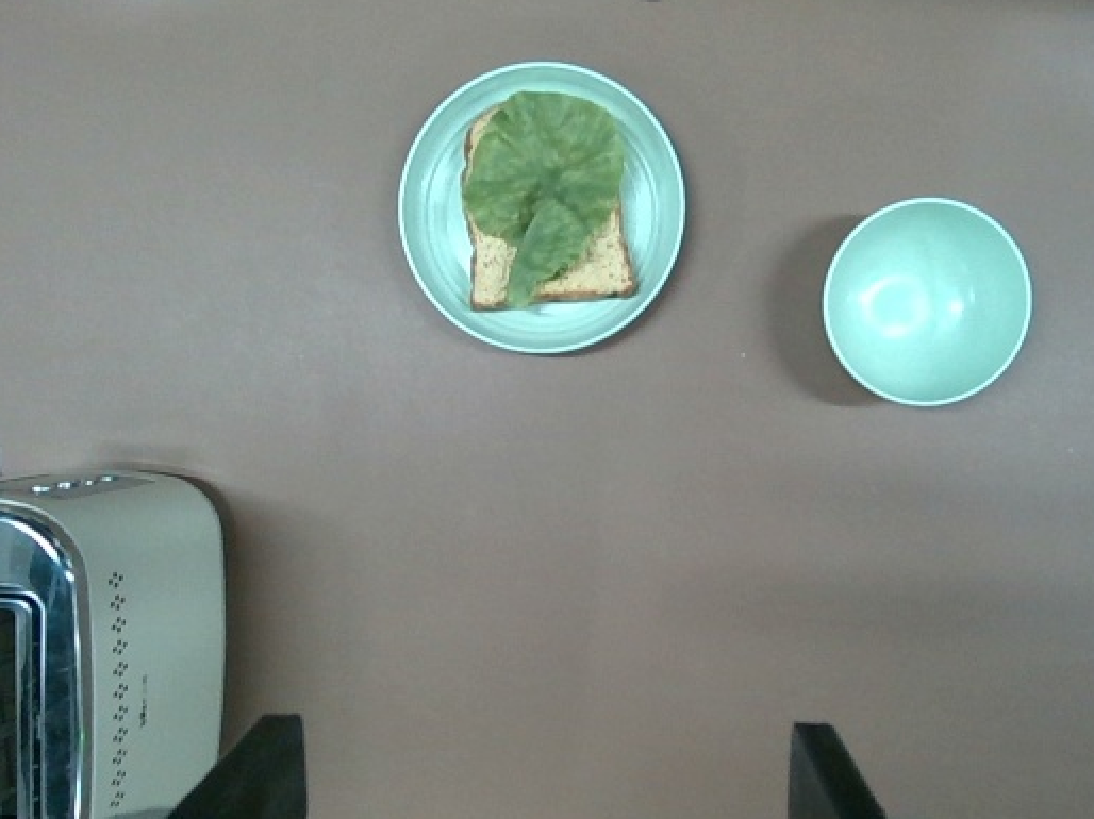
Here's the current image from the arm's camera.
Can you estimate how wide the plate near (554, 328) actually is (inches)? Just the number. 8
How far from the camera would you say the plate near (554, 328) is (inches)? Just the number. 23
